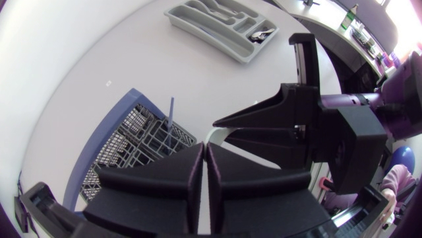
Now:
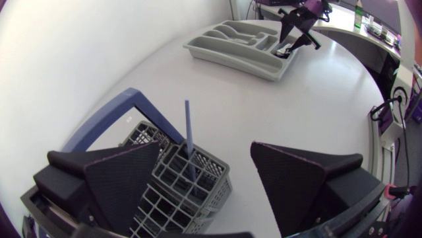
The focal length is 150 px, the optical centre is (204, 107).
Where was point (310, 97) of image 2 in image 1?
[271, 84]
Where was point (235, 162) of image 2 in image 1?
[200, 130]
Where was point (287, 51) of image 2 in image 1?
[262, 36]
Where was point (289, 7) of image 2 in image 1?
out of view
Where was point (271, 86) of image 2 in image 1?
[239, 67]
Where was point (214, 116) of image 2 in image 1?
[186, 88]
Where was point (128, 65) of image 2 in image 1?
[107, 25]
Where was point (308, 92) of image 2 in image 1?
[271, 79]
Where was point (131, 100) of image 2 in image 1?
[136, 102]
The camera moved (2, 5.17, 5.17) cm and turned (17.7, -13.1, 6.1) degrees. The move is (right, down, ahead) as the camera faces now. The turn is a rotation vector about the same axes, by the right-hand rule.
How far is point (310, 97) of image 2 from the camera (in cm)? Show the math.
Match in image 1: (271, 84)
Lens distortion: too large to triangulate
Depth by eye: about 30.4 cm
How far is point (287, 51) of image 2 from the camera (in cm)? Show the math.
Match in image 1: (262, 36)
Lens distortion: too large to triangulate
Depth by eye: about 41.1 cm
